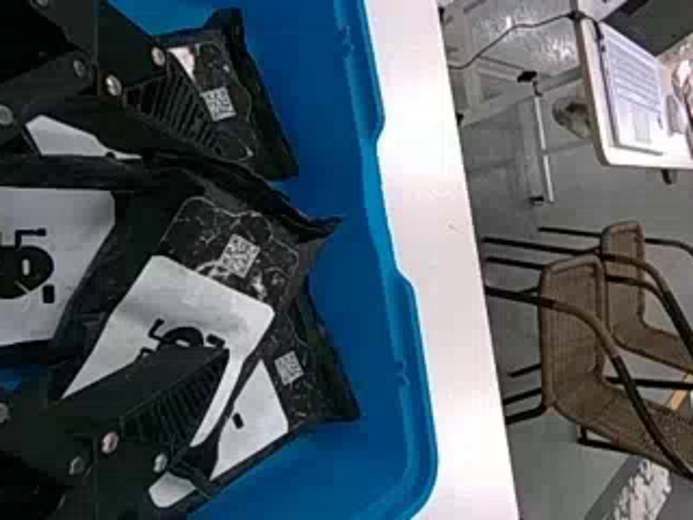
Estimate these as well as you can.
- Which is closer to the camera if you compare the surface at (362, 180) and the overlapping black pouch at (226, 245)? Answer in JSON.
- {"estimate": "overlapping black pouch at (226, 245)"}
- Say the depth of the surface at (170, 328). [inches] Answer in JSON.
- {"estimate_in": 7.5}
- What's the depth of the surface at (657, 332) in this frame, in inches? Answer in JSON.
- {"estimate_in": 60.6}
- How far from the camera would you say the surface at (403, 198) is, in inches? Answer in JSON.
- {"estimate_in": 14.6}
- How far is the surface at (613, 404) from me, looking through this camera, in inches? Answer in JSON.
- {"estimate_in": 50.3}
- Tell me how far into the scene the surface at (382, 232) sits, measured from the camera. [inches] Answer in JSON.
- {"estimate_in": 10.1}
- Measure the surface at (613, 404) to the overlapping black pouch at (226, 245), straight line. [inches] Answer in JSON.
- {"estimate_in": 55.6}
